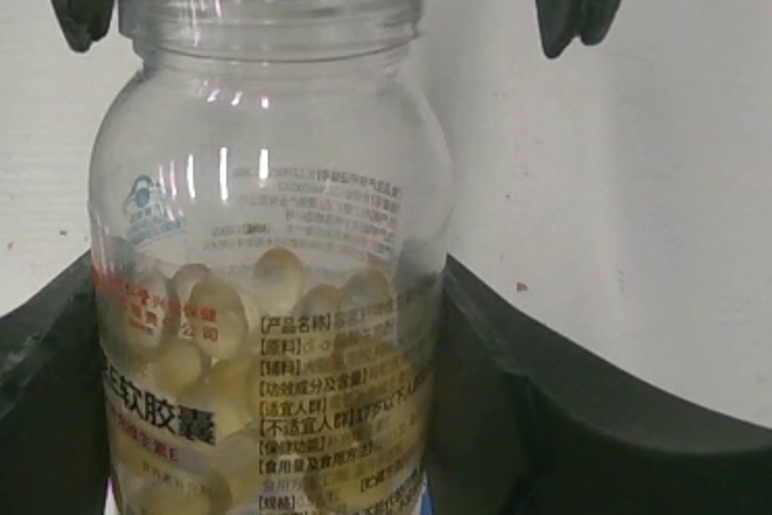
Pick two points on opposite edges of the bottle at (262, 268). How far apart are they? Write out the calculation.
Physical size ~ 4.7 cm
Opposite edges: (93, 263), (440, 275)
Apparent size = sqrt((440 - 93)**2 + (275 - 263)**2) = 347 px
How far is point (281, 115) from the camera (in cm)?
9.5
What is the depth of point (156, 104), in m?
0.10
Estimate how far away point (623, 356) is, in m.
0.28
